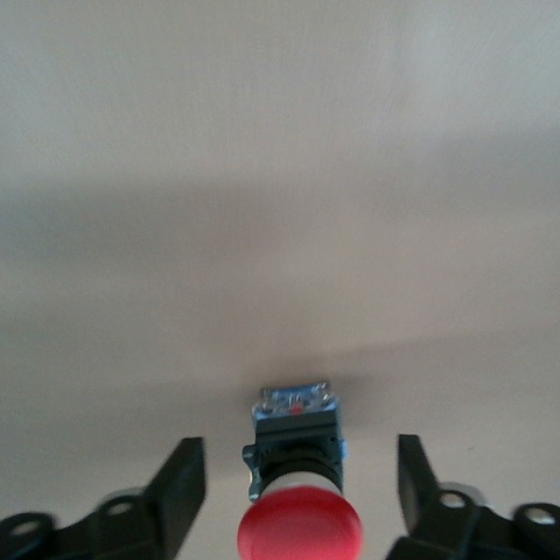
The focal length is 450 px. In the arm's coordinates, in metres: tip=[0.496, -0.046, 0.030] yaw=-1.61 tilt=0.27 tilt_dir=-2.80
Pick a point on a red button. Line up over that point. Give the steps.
Red button: pixel (300, 530)
Where the gripper would land: (301, 456)
Error right in the picture: about -0.002 m
Error up in the picture: about -0.006 m
Picture right, in the arm's axes = (cos(yaw), sin(yaw)) = (cos(-1.61), sin(-1.61)) = (-0.039, -0.999)
Picture up, in the arm's axes = (-sin(yaw), cos(yaw)) = (0.999, -0.039)
Move = error right * picture right + error up * picture up = -0.002 * (-0.039, -0.999) + (-0.006) * (0.999, -0.039) = (-0.006, 0.002) m
Target = tip + move = (0.496, -0.046) + (-0.006, 0.002) = (0.490, -0.044) m
Length of the move = sqrt((-0.006)^2 + 0.002^2) = 0.006 m
Lined up already (within 0.02 m)? 0.006 < 0.02, so yes
